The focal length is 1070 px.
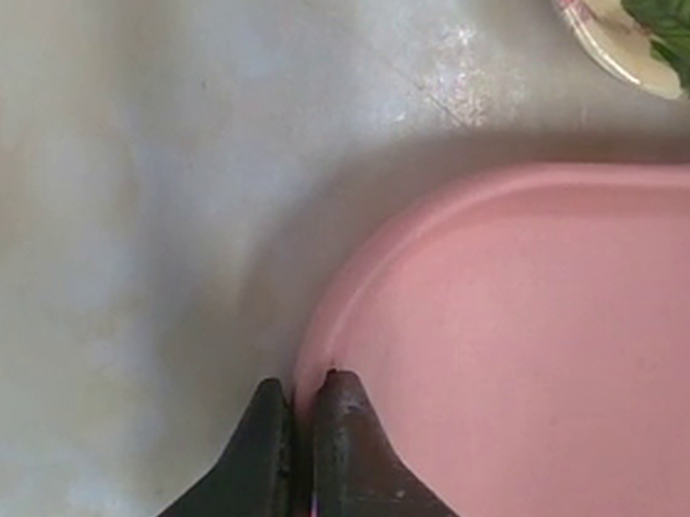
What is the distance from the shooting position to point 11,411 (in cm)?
14.2

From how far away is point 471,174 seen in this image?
15.1cm

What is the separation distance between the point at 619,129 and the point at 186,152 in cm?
6.2

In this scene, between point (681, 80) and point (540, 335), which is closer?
point (681, 80)

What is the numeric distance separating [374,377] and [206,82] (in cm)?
4.8

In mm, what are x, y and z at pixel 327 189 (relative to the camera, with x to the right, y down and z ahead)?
(-2, -9, 145)

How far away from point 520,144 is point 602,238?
0.062 ft

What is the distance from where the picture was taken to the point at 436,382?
0.156 meters

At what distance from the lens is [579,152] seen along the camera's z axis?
6.08 inches

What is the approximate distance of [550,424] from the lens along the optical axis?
16.4cm

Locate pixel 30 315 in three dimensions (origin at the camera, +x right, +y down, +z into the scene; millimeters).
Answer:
(-41, 7, 139)

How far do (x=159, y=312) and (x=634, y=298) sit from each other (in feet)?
0.231

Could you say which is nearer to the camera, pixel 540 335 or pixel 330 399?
pixel 330 399

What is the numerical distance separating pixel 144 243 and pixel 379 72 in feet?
0.126

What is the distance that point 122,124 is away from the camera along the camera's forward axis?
0.135 meters

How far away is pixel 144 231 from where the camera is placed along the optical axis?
5.51 inches

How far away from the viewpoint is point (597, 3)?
14.3cm

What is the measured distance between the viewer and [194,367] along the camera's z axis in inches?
5.80

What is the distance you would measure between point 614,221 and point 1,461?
93 mm

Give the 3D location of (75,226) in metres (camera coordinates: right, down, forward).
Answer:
(-0.035, -0.004, 0.137)
